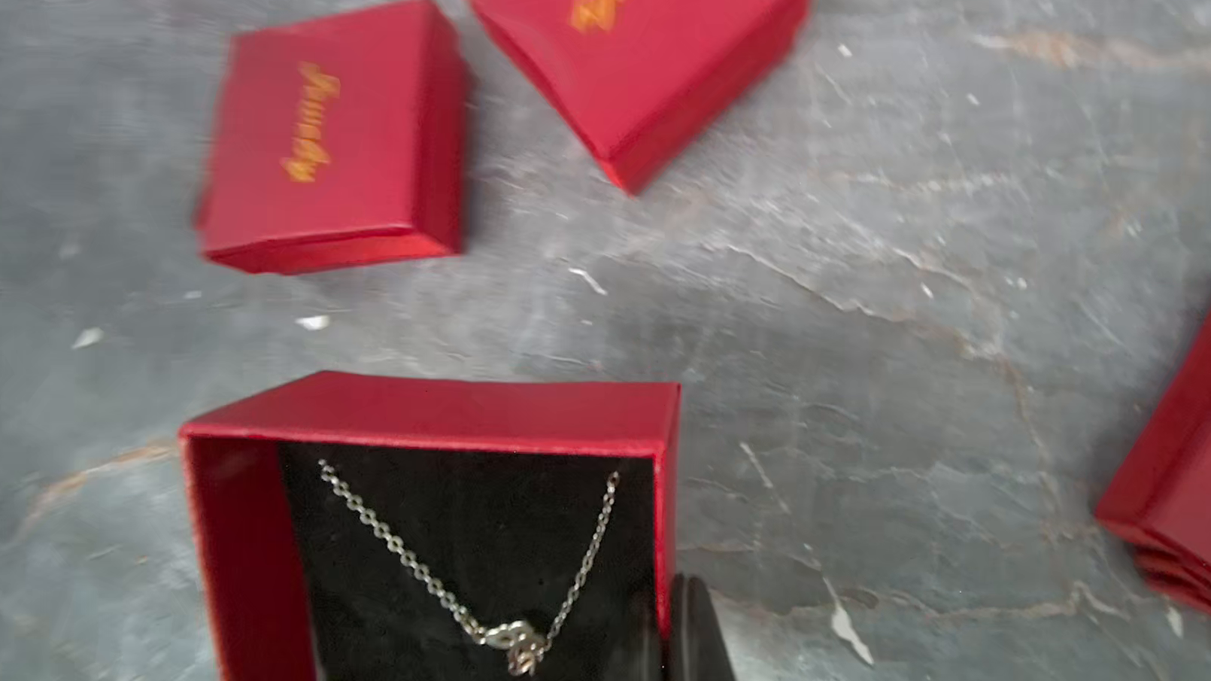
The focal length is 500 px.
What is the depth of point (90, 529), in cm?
20.5
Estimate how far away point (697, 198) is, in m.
0.185
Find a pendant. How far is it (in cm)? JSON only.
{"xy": [513, 637], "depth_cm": 9.8}
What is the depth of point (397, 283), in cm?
20.1
